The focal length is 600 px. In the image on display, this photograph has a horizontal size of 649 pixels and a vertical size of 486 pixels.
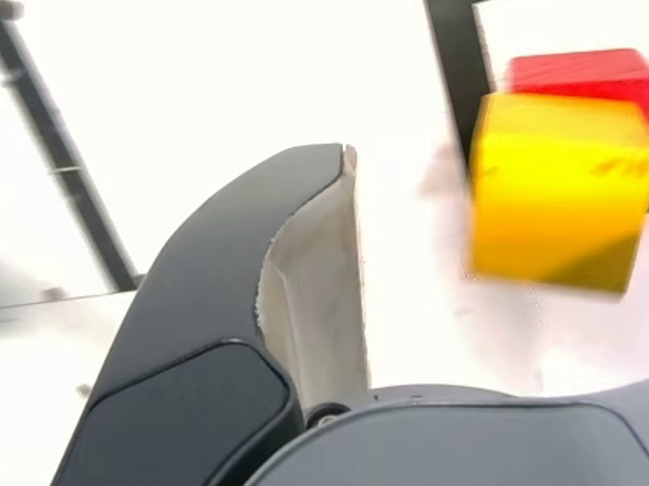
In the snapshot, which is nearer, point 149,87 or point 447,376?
point 149,87

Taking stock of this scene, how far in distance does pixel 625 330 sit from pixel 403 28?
0.493 feet

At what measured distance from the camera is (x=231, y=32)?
0.747 feet

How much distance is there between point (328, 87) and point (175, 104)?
6.8 centimetres

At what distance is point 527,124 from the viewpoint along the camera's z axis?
0.146 metres

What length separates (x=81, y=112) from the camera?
10.46 inches

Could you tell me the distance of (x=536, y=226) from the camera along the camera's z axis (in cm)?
14.5

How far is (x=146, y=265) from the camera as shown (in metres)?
0.298

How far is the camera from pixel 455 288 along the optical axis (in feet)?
0.831

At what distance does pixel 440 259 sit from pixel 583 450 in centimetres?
19.6

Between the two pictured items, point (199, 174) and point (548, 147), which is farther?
point (199, 174)

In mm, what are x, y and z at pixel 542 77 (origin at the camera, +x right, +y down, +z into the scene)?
(65, -50, 173)

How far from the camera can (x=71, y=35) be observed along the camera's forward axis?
24.9cm

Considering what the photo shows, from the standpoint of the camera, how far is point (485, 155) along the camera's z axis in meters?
0.140

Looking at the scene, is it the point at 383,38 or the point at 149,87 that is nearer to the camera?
the point at 383,38

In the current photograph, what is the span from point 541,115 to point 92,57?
18.9 centimetres

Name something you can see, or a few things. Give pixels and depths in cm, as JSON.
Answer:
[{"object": "yellow cube", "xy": [564, 188], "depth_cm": 13.8}]

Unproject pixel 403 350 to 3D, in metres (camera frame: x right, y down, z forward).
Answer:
(0.037, 0.049, 0.277)
